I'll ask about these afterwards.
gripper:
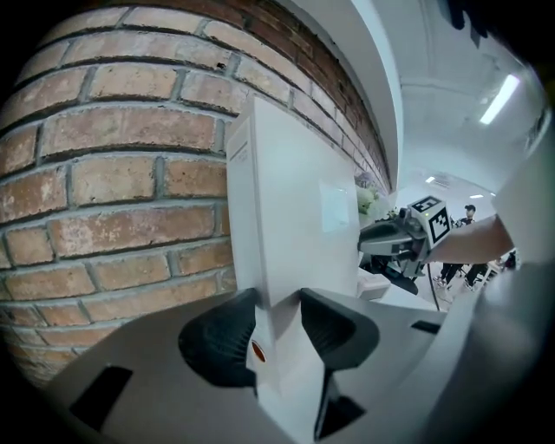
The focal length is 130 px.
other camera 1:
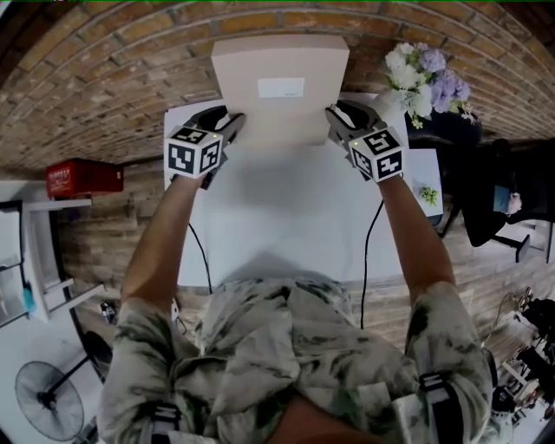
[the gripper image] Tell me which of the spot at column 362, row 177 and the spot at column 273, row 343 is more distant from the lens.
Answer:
spot at column 362, row 177
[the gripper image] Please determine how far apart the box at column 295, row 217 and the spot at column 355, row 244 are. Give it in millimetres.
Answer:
170
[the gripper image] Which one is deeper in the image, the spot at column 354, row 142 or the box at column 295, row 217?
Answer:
spot at column 354, row 142
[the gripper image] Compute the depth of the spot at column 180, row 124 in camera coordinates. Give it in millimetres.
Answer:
113
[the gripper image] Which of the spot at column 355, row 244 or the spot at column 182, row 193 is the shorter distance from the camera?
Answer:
spot at column 182, row 193
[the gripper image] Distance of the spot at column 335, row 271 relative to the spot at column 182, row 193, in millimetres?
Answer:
210
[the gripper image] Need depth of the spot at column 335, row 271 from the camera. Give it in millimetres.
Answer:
140
